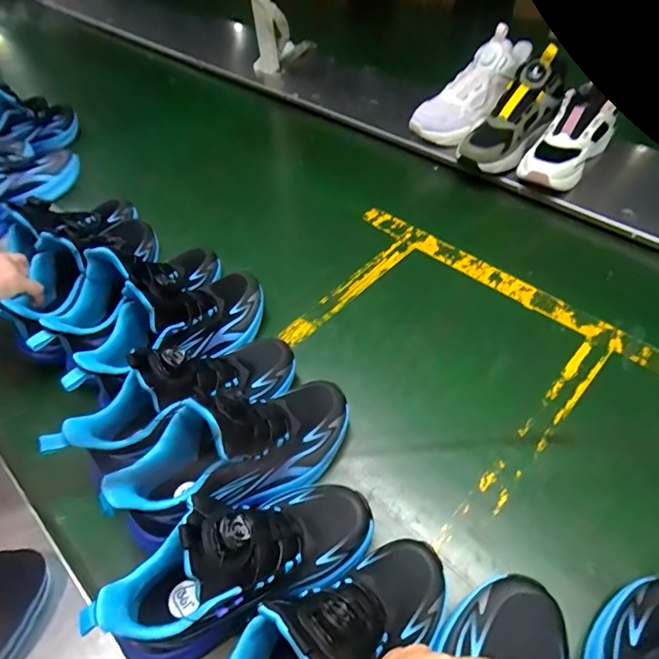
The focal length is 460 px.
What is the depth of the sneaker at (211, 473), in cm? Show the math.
Edges: (101, 505), (347, 402)
Physical span across the view ≈ 24.3 cm
Span in pixels = √((347 - 101)² + (505 - 402)²) = 267 px
Distance = focal length · physical span / span in pixels = 460 · 24.3 / 267 = 41.9 cm
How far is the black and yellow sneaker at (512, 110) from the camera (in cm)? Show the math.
Edges: (558, 42), (461, 162)
Physical span across the view ≈ 26.3 cm
Span in pixels = √((558 - 461)² + (162 - 42)²) = 154 px
Distance = focal length · physical span / span in pixels = 460 · 26.3 / 154 = 78.6 cm
